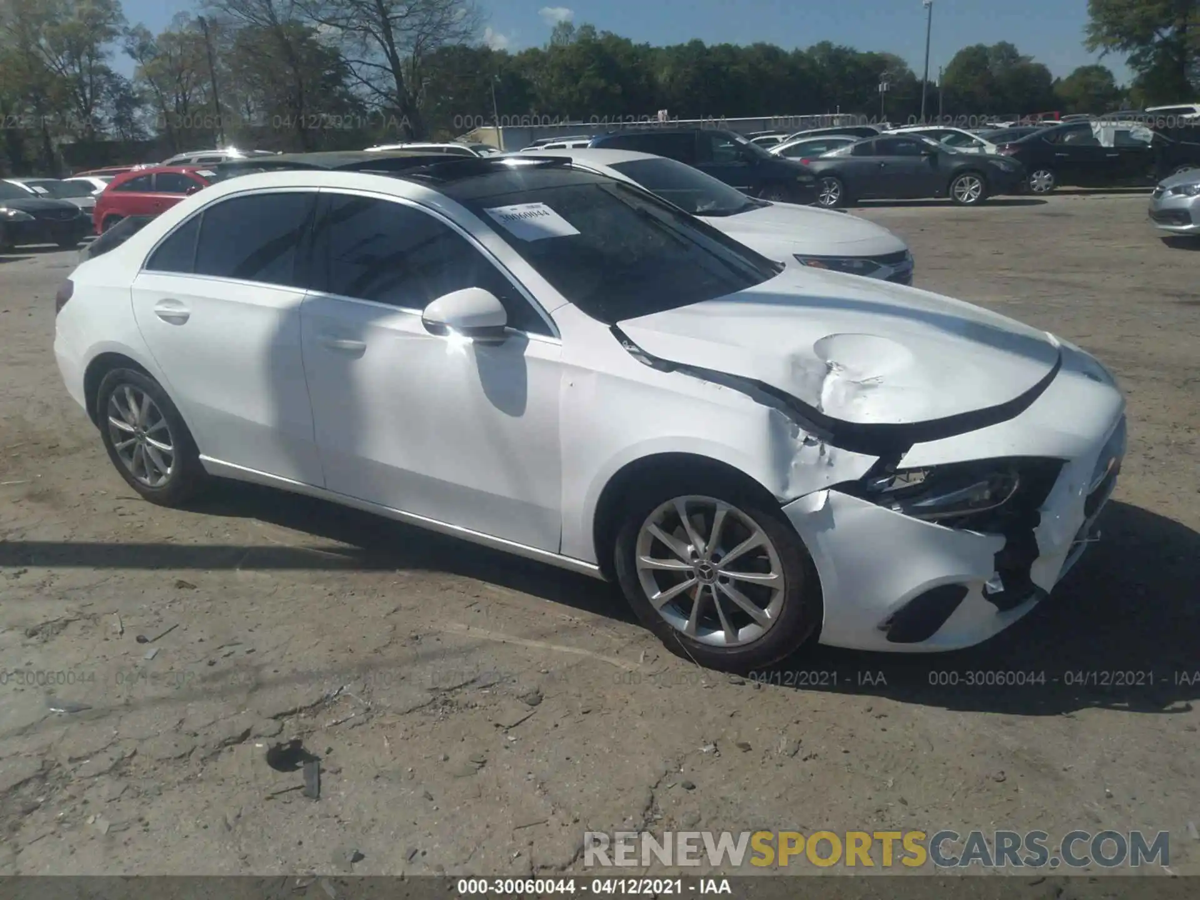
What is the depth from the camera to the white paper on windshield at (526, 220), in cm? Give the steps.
Edges: (485, 209), (580, 233)
Real span parallel to the image plane ≈ 38.5 cm
Span in the image = √((580 − 485)² + (233 − 209)²) = 98 px
Focal length ≈ 1020 px
Depth = focal length × real span / span in the image = 1020 × 38.5 / 98 = 400.7 cm
